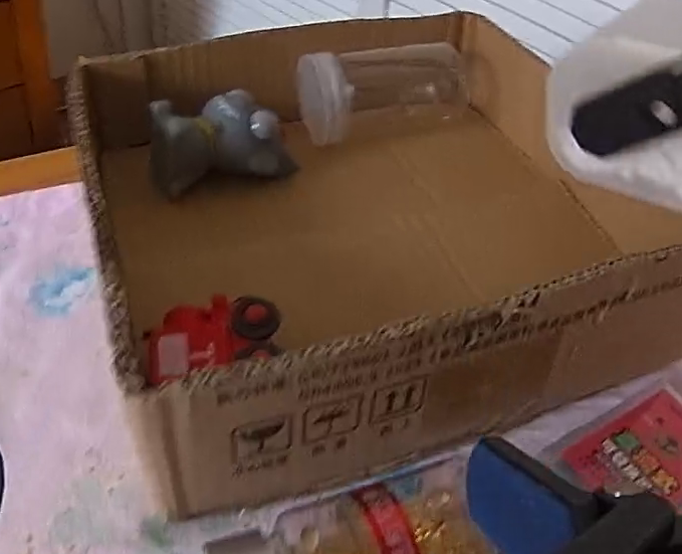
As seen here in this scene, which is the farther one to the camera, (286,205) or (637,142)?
(286,205)

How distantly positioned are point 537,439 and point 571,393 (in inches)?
0.94

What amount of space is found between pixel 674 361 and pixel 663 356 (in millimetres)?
13

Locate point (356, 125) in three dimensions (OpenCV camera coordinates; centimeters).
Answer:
(0.9, -8.6, 42.0)

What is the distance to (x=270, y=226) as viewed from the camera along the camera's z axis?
37.0 cm

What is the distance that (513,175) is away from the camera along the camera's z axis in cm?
41.8

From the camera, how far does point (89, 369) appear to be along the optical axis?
310 millimetres

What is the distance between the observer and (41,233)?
37.4 cm

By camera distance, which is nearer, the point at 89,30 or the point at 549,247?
the point at 549,247

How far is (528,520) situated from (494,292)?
0.232 metres

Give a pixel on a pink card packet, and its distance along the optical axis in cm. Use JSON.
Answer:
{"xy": [646, 447], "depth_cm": 27.7}

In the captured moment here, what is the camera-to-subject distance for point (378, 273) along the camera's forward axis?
0.346 metres

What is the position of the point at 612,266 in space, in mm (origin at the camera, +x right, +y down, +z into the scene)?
(97, -3, 256)

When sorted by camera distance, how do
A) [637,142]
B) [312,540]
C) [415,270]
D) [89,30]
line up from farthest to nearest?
[89,30] > [415,270] > [312,540] > [637,142]

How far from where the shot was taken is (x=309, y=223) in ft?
1.225

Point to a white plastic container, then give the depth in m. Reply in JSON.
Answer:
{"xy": [635, 63], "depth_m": 0.198}

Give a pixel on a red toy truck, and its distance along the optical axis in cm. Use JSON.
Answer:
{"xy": [208, 342], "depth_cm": 26.9}

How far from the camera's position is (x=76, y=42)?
1486 mm

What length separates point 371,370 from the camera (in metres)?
0.236

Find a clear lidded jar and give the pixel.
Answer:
(385, 88)

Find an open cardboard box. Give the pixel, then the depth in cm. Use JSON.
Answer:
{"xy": [445, 407], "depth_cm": 26.8}

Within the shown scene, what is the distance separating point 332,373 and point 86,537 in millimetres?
110
